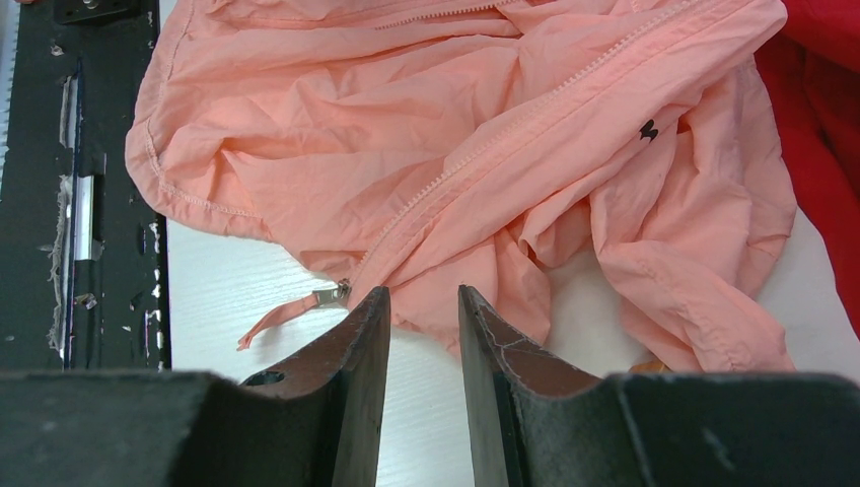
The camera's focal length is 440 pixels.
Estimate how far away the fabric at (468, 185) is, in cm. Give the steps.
Actual size ≈ 45.4 cm
Edges: (138, 185), (790, 185)
Size in pixels = 790 − 138 = 652 px
Depth = focal length × actual size / size in pixels = 440 × 45.4 / 652 = 30.6 cm
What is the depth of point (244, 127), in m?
0.33
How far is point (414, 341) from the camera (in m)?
0.28
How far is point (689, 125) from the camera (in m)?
0.25
